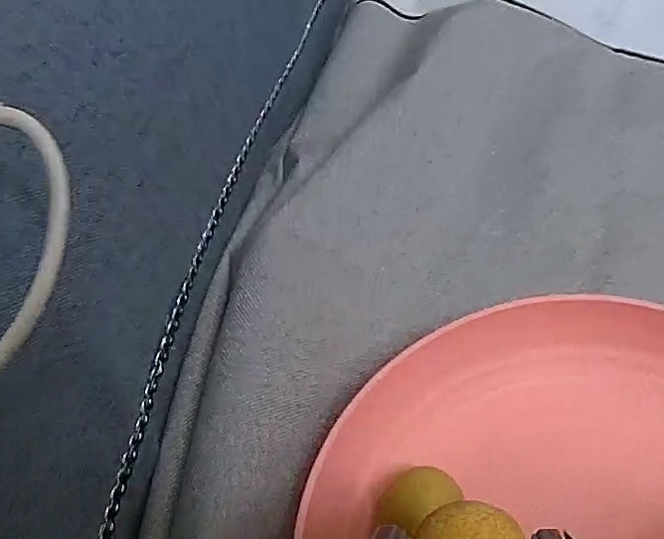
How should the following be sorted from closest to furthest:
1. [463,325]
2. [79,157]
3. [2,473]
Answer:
1. [2,473]
2. [79,157]
3. [463,325]

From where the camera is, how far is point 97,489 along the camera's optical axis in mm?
201

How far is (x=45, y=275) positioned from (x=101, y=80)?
98mm

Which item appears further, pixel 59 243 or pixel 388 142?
pixel 388 142

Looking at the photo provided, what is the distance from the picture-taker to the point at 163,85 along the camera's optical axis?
23.5 centimetres

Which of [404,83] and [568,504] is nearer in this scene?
[568,504]

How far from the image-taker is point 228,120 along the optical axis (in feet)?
0.93

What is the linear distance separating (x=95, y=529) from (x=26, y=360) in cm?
6.1

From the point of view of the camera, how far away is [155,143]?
0.757ft

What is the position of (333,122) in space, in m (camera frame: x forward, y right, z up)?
(0.353, -0.001, 0.071)

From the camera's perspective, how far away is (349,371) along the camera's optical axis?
25.2 centimetres

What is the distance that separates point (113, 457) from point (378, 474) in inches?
3.31

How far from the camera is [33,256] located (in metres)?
0.17

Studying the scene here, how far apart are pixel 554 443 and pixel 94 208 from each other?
0.17 meters

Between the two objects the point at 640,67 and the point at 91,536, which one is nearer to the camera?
the point at 91,536

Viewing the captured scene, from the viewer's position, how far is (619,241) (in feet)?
1.01

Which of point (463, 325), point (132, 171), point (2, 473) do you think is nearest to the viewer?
point (2, 473)

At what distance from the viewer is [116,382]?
214 mm

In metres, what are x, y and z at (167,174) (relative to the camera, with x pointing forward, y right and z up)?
(0.240, -0.055, 0.032)

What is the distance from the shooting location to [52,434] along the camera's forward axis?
0.584 feet

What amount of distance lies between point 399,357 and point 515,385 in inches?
1.73

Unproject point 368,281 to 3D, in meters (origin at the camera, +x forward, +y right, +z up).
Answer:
(0.279, 0.014, -0.004)

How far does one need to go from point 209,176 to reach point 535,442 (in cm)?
15.2
